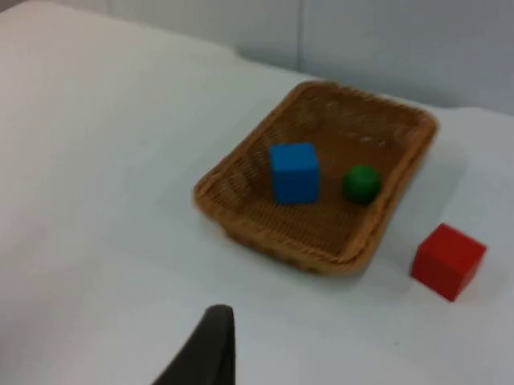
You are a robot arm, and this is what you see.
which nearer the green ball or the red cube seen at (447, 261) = red cube
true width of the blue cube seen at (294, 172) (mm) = 52
